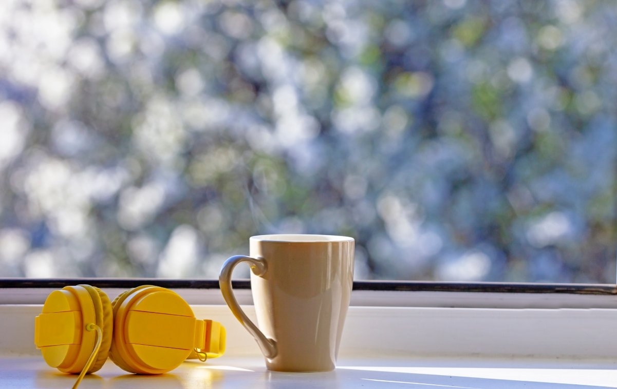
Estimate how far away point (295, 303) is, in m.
1.272
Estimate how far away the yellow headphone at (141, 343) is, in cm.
126.0
